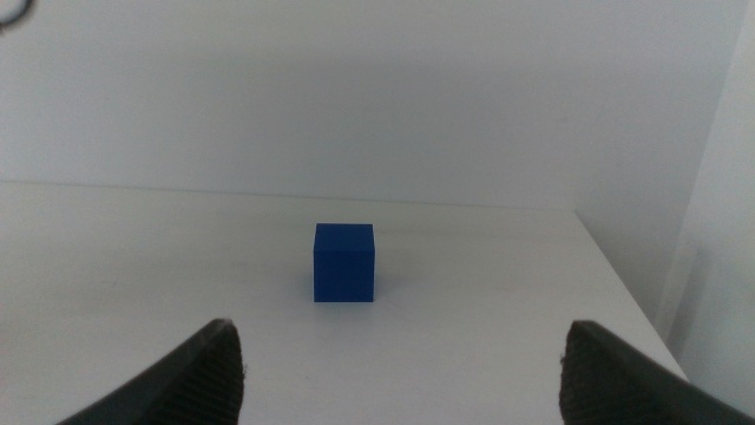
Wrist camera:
The horizontal offset in the image from the tool tip to the blue cube is 3 centimeters left.
From where the picture was taken, the blue cube is about 45 centimeters away.
